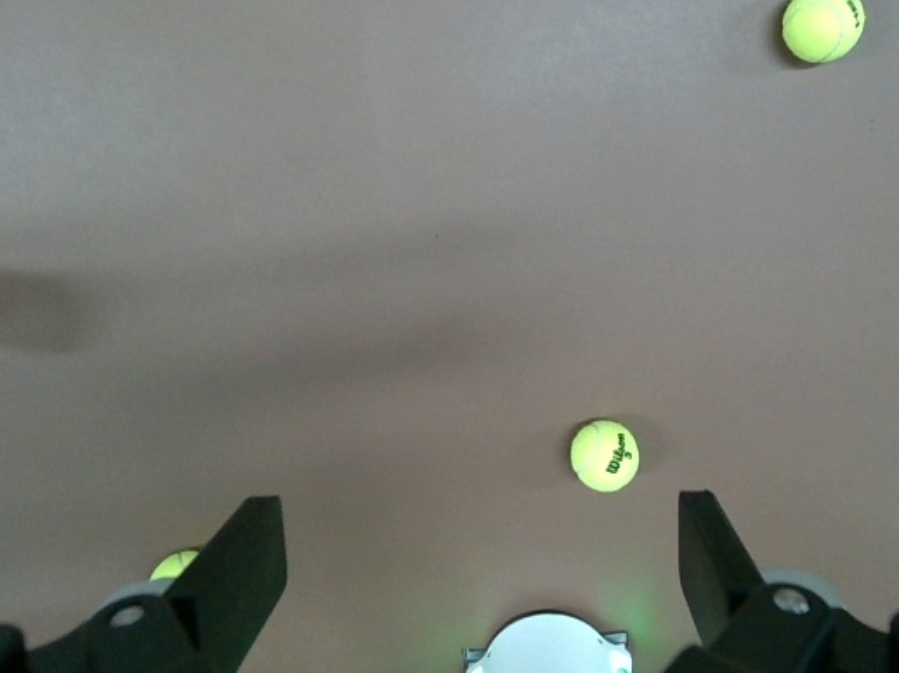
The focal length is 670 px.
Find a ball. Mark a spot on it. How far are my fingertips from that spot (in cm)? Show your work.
Where the fingertips would meet: pixel (482, 503), depth ≈ 16.4 cm
Ball: pixel (606, 457), depth ≈ 64.9 cm
Forward = object depth - fingertip depth = 64.9 - 16.4 = 48.5 cm
Right of the fingertips ≈ 8.8 cm
Down from the fingertips ≈ 13.1 cm
Distance = √(forward² + right² + down²) = √(48.5² + 8.8² + 13.1²) = 51.0 cm
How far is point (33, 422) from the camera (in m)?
0.696
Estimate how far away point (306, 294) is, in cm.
67.0
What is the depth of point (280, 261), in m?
0.662
